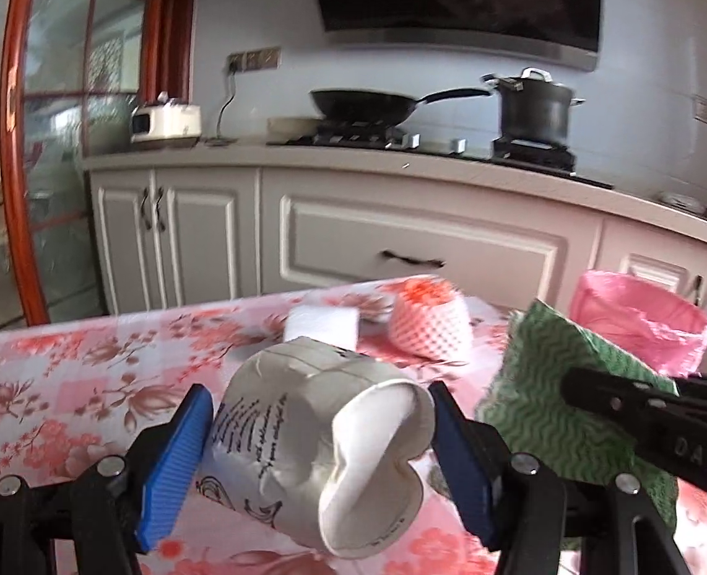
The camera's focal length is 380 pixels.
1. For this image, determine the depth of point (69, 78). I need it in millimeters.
That's 1020 millimeters.
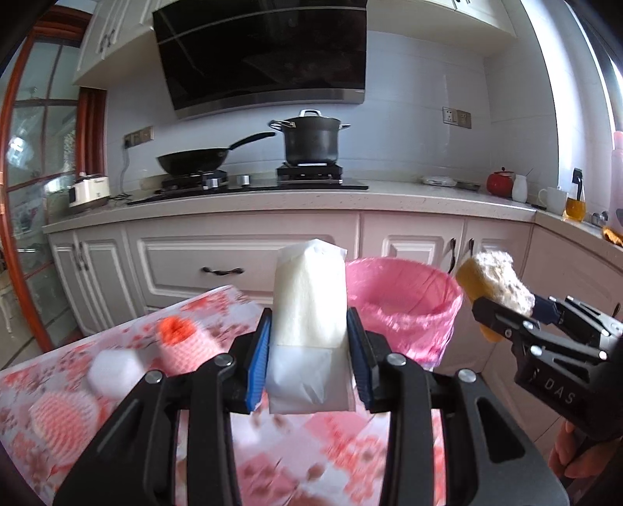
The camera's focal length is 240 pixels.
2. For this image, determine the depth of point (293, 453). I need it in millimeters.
That's 190 millimeters.
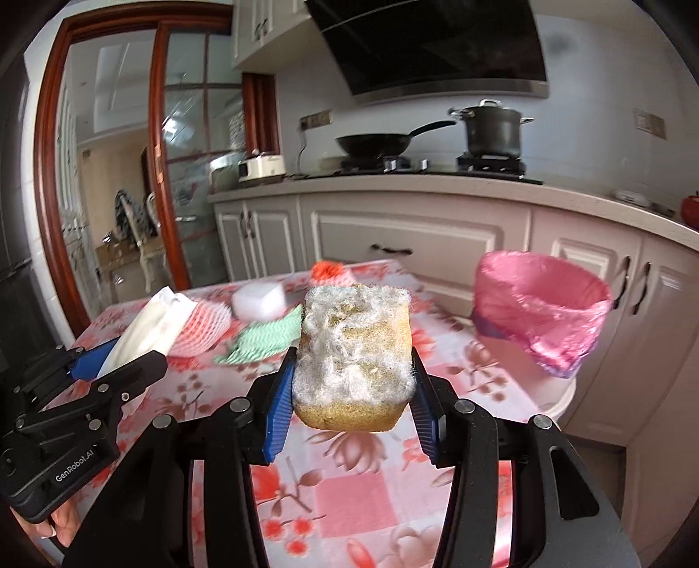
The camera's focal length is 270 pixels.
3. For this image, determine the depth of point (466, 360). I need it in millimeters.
That's 309 millimeters.
